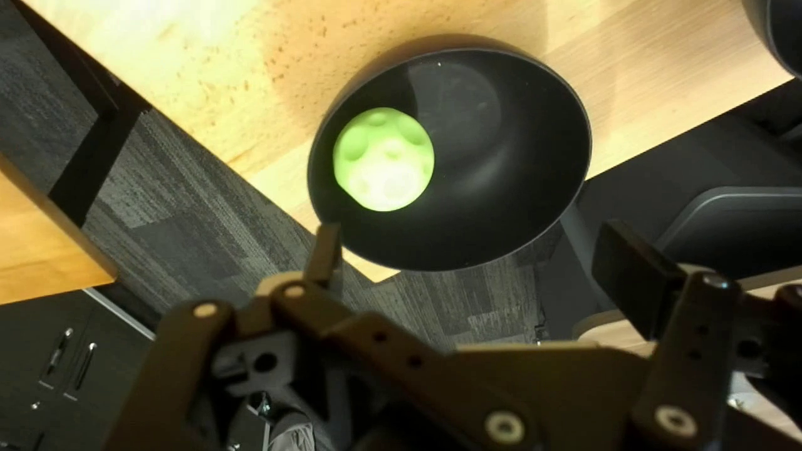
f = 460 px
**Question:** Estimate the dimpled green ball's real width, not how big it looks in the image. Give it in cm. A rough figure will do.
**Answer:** 6 cm

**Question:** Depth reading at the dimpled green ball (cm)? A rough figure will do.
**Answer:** 27 cm

